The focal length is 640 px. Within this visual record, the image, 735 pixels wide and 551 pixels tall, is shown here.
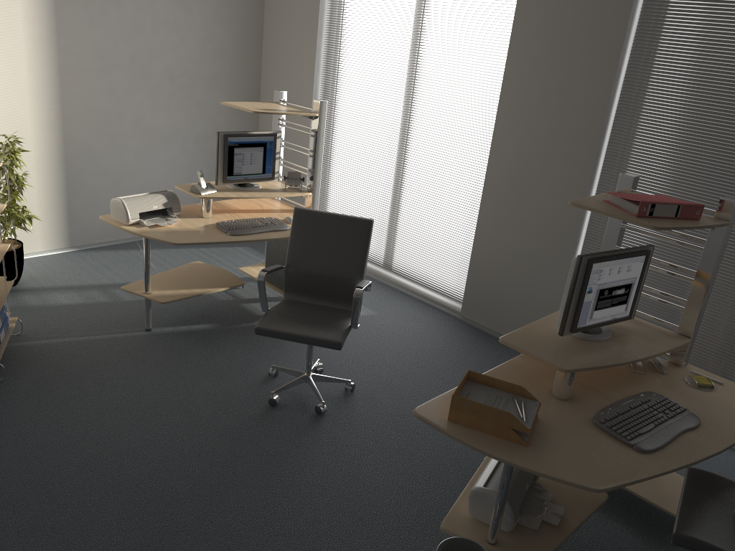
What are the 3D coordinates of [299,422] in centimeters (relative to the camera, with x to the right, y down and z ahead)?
(-38, 83, 357)

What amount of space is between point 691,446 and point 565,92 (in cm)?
250

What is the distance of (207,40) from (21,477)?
13.8 feet

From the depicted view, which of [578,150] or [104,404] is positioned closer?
[104,404]

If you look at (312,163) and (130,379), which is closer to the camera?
(130,379)

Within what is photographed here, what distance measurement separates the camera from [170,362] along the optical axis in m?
4.01

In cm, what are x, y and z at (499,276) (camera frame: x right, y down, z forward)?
(99, 1, 478)

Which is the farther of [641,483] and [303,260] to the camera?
[303,260]

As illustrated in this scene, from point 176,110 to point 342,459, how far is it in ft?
12.7

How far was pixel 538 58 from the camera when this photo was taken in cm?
423

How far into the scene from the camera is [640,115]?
12.8ft

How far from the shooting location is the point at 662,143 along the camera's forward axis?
385cm

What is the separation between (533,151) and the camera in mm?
4389

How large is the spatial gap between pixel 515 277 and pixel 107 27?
12.5 ft

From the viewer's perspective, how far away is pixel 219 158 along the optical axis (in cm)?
446

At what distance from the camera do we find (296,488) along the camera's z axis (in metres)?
3.06

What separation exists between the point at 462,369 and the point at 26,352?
2.79 meters

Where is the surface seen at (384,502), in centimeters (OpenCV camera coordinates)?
(8, 109, 304)

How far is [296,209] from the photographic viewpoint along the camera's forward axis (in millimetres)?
3802

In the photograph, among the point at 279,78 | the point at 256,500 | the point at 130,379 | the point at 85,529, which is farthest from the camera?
the point at 279,78

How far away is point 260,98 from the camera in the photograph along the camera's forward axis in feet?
21.0

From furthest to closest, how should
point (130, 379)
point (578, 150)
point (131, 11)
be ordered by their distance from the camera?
point (131, 11) → point (578, 150) → point (130, 379)

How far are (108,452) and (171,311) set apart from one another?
1647 mm
